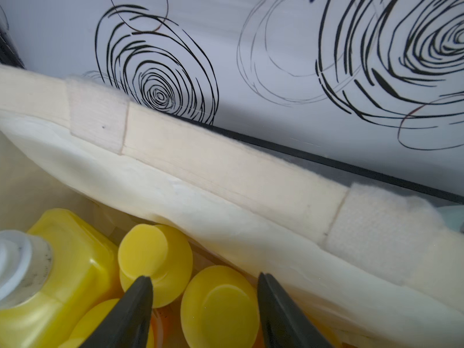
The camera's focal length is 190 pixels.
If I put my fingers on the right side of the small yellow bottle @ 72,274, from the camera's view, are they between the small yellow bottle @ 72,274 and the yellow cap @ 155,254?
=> Yes.
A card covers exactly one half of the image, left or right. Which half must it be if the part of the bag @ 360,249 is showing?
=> Left.
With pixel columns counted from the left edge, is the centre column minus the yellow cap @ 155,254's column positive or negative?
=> Positive.
